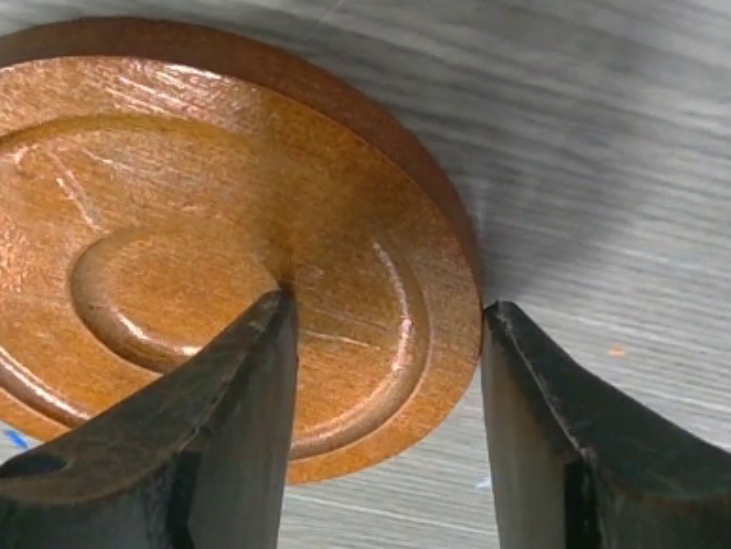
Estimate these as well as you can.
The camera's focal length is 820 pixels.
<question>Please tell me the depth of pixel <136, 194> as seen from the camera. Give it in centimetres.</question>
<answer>13.1</answer>
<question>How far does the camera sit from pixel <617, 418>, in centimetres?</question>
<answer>8.8</answer>
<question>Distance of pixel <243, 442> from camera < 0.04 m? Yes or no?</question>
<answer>No.</answer>
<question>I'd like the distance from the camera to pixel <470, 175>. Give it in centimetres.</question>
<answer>13.3</answer>
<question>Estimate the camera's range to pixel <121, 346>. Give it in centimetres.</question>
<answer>16.0</answer>
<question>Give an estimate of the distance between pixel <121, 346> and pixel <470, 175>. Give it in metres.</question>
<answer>0.076</answer>
